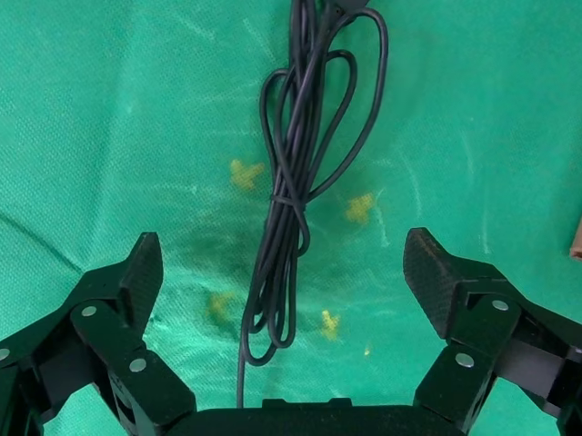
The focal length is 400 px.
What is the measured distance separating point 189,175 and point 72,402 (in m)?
0.118

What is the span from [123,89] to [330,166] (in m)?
0.094

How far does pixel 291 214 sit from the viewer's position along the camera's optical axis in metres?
0.167

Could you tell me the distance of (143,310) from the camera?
12.1cm

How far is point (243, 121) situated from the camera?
6.62 inches

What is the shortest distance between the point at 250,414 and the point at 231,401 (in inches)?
5.53

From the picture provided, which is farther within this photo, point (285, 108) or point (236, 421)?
point (285, 108)

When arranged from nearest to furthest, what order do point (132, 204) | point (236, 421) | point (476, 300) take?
1. point (236, 421)
2. point (476, 300)
3. point (132, 204)

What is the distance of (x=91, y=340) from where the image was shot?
0.281ft

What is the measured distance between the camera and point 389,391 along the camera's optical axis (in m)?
0.217

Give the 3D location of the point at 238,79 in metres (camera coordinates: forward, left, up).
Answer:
(0.164, 0.022, 0.058)

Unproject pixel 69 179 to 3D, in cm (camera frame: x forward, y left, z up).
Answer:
(15.4, 9.0, 1.6)

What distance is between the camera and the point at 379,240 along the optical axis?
197mm

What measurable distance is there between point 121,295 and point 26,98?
3.75 inches

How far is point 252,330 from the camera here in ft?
0.592

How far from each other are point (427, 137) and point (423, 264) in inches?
3.10

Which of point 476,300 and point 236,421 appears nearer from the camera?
point 236,421

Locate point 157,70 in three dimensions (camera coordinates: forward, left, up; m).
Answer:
(0.155, 0.054, 0.059)

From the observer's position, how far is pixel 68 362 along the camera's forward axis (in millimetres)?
92

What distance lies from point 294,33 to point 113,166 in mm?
91

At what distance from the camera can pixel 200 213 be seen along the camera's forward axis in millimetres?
171

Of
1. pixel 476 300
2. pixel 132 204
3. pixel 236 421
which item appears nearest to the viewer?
pixel 236 421
